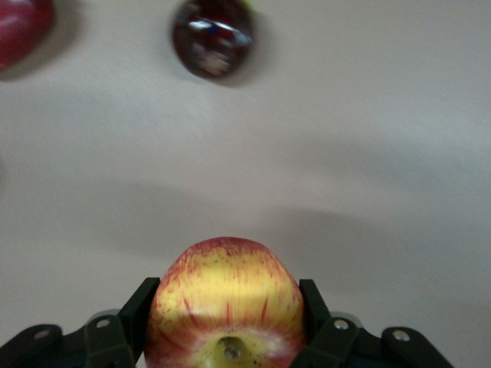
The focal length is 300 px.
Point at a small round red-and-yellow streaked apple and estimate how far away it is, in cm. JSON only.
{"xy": [227, 308], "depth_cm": 10.9}
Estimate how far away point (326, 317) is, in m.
0.118
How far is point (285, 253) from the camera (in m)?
0.276
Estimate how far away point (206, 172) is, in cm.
26.6
